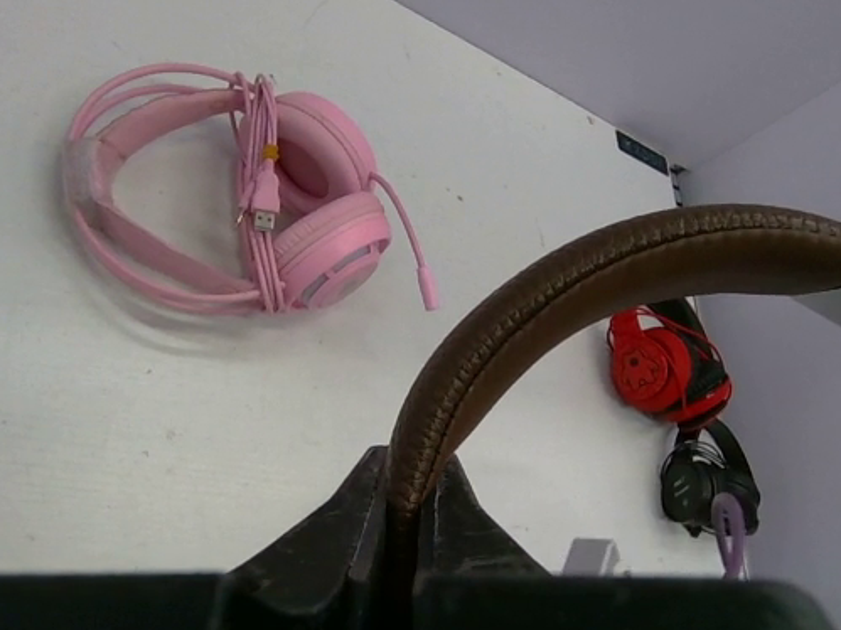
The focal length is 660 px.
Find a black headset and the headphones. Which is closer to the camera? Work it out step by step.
Black headset: at (700, 472), depth ~ 68.9 cm
Headphones: at (304, 152), depth ~ 47.0 cm
Compare the depths: 47.0 < 68.9
Closer: headphones
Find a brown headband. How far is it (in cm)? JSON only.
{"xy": [718, 248], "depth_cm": 11.5}
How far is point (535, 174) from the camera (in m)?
0.750
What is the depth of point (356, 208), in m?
0.448
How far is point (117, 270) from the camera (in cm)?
41.6
